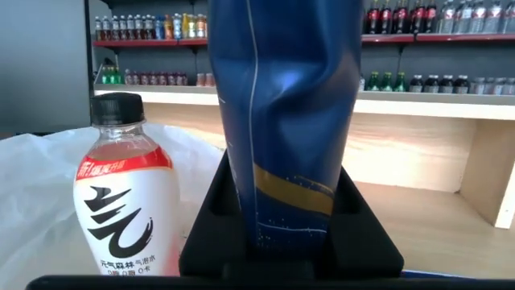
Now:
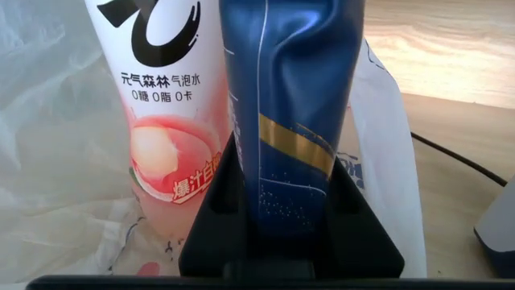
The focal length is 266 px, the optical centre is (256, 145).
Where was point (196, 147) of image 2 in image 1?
out of view
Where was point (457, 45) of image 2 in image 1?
[372, 144]
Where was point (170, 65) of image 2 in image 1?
[134, 255]
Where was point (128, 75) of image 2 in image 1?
[105, 262]
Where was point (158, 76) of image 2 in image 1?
[126, 262]
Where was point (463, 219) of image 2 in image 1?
out of view
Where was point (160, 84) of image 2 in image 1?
[128, 266]
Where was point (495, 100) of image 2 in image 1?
[411, 183]
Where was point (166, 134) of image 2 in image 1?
out of view
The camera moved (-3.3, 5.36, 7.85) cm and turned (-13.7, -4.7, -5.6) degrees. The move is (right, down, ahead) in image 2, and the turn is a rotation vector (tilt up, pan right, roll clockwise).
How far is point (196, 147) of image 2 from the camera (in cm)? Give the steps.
Match in image 1: out of view, so can't triangulate
Estimated depth ~ 13.7 cm
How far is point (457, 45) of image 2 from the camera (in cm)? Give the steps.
Match in image 1: (372, 144)
Lens distortion: small
Corrected for the turn = (372, 144) rotated by (13.7, 4.7, 5.6) degrees = (405, 91)
Disparity in x = 405 - 457 = -52 px
Pixels from centre = 405 - 256 = 149 px
Depth = (focal length * move right - pixels from centre * move ahead) / disparity = (266 * (-3.3) - 149 * 7.85) / (-52) = (-877.8 - 1169.65) / (-52) = -2047.45 / (-52) = 39.4 cm
